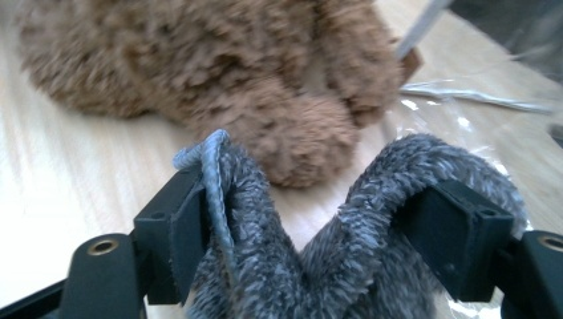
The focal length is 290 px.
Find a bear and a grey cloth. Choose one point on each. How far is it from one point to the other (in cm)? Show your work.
Bear: pixel (233, 65), depth ≈ 16.6 cm
Grey cloth: pixel (391, 173), depth ≈ 8.9 cm
Offset in the image plane ≈ 8.5 cm
Depth offset = 16.6 - 8.9 = 7.7 cm
Straight-line distance = sqrt(offset in the image plane^2 + depth offset^2) = sqrt(8.5^2 + 7.7^2) = 11.5 cm
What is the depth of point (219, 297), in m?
0.10
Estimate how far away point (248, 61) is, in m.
0.16
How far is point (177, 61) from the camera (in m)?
0.17
